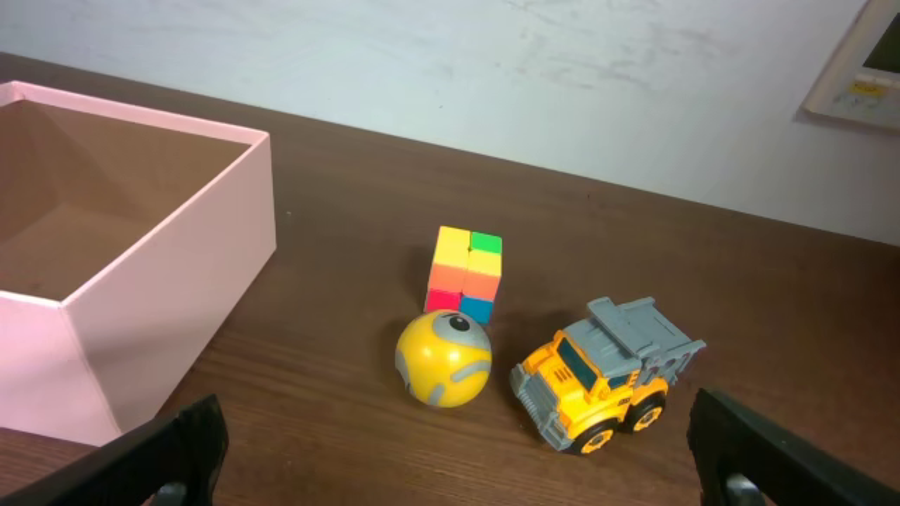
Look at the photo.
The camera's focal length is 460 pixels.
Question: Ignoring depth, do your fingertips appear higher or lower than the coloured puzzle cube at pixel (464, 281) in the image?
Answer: lower

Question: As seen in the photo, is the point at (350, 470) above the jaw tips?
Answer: no

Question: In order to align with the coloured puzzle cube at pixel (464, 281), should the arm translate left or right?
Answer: right

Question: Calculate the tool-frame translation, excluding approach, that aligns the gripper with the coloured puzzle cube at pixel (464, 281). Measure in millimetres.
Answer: right 12, down 83

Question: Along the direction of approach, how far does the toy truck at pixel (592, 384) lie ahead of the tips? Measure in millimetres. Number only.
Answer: 126

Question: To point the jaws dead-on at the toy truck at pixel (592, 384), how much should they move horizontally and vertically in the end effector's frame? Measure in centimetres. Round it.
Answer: right 8, down 10

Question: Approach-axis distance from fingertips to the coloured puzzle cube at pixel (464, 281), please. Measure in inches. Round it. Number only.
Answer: 8

